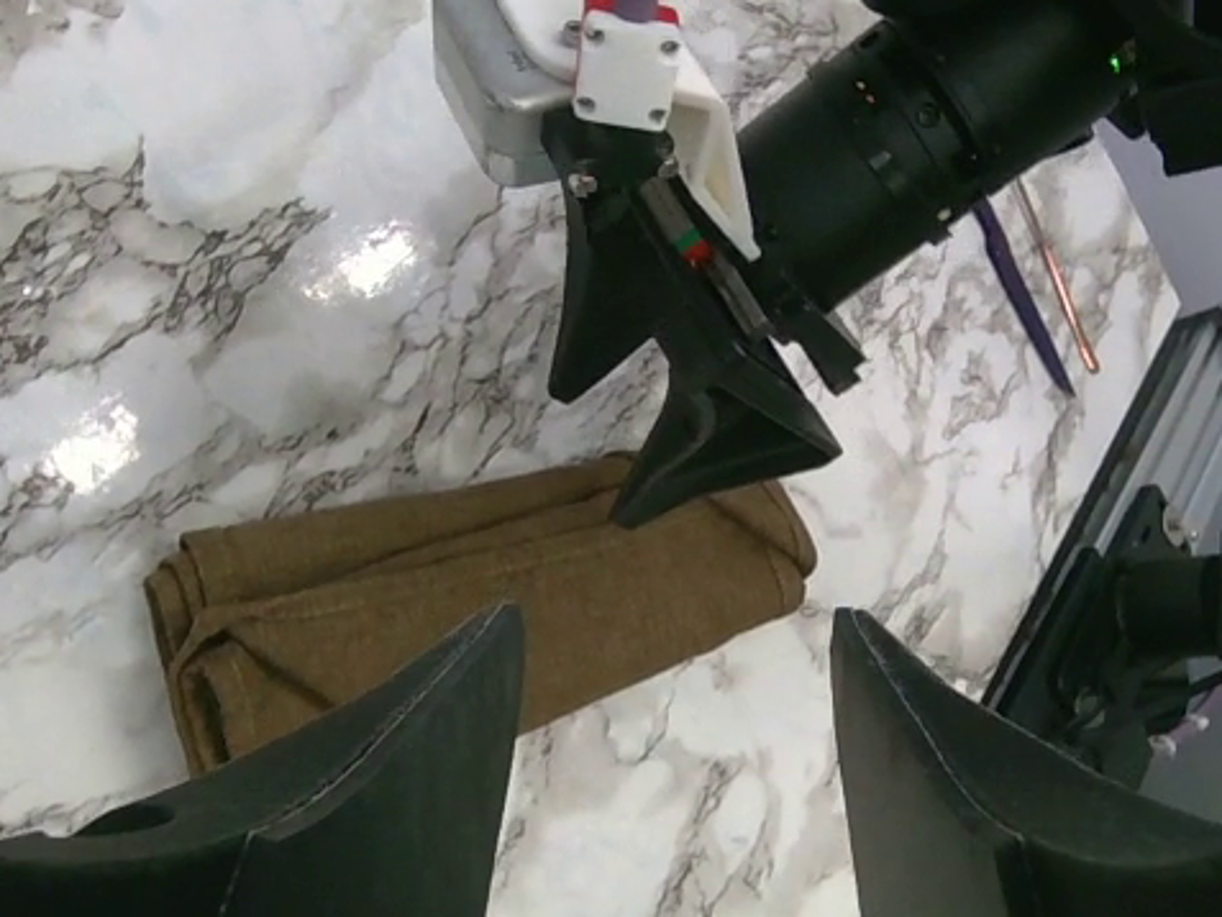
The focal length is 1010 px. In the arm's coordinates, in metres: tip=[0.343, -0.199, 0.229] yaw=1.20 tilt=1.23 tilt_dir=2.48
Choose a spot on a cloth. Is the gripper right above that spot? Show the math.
Cloth: pixel (285, 613)
Going straight down, the gripper lands at: (290, 692)
Error right in the image ≈ -0.004 m
Error up in the image ≈ 0.022 m
Image right, in the arm's axes = (cos(yaw), sin(yaw)) = (cos(1.20), sin(1.20)) = (0.362, 0.932)
Image up, in the arm's axes = (-sin(yaw), cos(yaw)) = (-0.932, 0.362)
Move = error right * image right + error up * image up = -0.004 * (0.362, 0.932) + 0.022 * (-0.932, 0.362) = (-0.022, 0.004) m
New position = tip + move = (0.343, -0.199) + (-0.022, 0.004) = (0.321, -0.195) m
Length of the move = sqrt((-0.022)^2 + 0.004^2) = 0.022 m
Lined up (within 0.02 m)? 0.022 >= 0.02, so no
